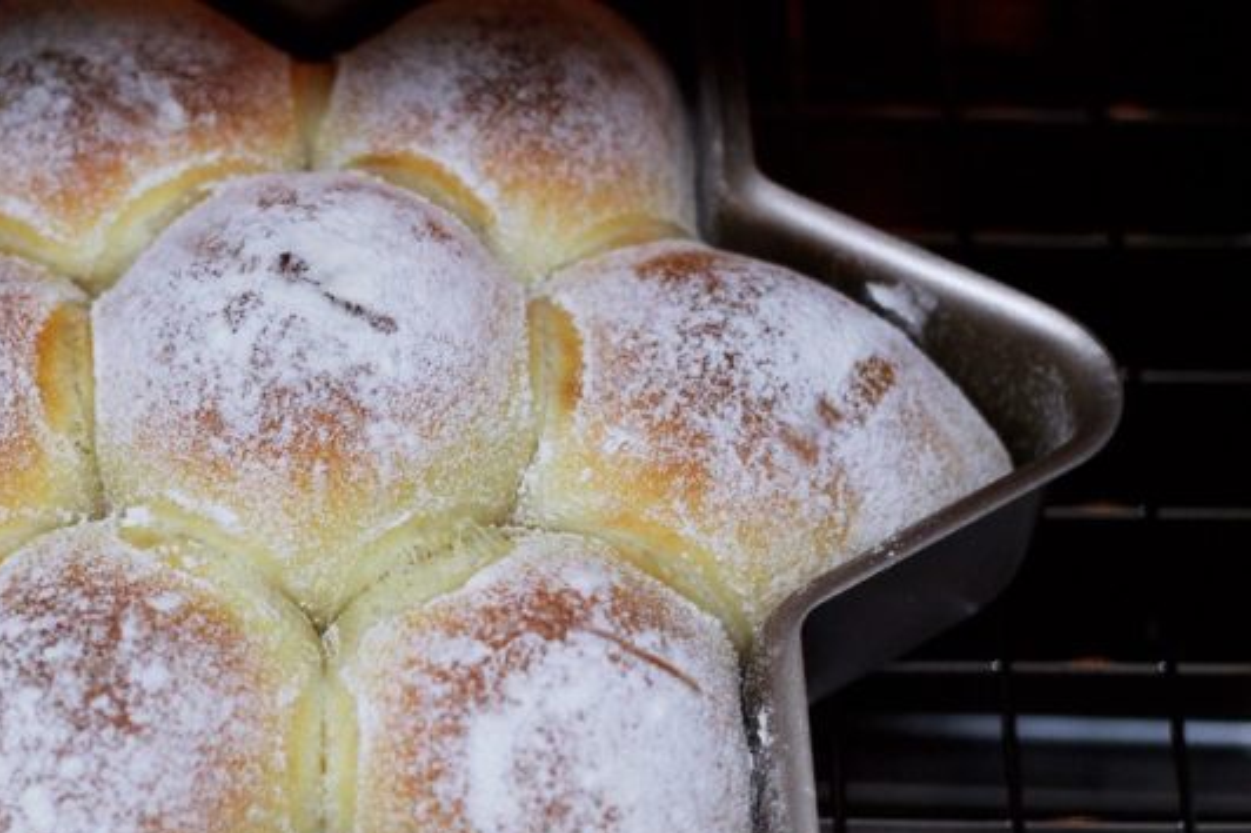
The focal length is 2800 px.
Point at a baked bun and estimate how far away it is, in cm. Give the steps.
Pixel: (737, 422)
Edges: (544, 375), (1000, 474)
Size in pixels = sqrt((1000 - 544)**2 + (474 - 375)**2) = 467 px
True size ~ 8.0 cm
Distance from the camera = focal length * true size / size in pixels = 2800 * 8.0 / 467 = 48.0 cm
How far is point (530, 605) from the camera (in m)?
0.46
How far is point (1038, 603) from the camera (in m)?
0.54
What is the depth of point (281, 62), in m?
0.53
